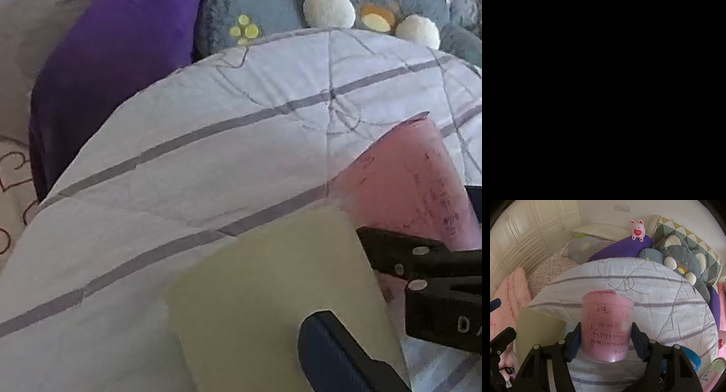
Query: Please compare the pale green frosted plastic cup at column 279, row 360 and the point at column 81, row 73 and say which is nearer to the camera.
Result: The pale green frosted plastic cup at column 279, row 360.
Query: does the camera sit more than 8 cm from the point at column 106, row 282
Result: Yes.
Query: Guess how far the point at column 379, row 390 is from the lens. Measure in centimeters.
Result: 8.1 cm.
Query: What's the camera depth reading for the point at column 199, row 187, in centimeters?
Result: 22.9 cm.
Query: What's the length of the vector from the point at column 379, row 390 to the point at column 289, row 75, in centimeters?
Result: 24.8 cm.
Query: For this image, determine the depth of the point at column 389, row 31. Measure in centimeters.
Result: 74.2 cm.
